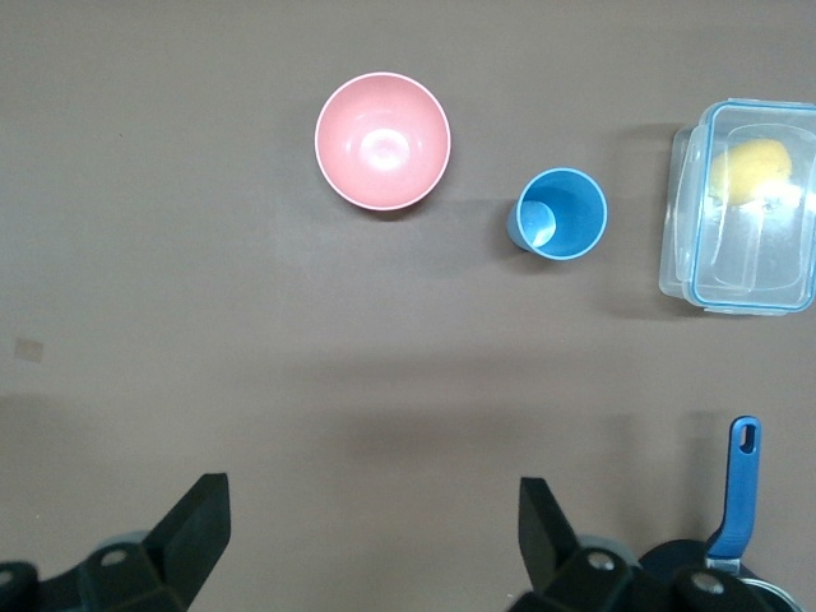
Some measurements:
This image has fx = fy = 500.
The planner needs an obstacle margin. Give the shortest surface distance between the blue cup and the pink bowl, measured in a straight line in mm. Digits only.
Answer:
77
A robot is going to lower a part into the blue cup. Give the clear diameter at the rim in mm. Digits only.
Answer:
76
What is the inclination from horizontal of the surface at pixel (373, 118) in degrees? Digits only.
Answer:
28
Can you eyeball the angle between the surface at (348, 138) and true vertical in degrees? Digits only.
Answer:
55
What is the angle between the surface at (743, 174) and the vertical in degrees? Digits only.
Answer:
80
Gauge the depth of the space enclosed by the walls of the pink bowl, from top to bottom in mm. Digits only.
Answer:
38
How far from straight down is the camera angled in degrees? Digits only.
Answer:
4
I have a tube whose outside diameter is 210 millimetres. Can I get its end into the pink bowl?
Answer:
no
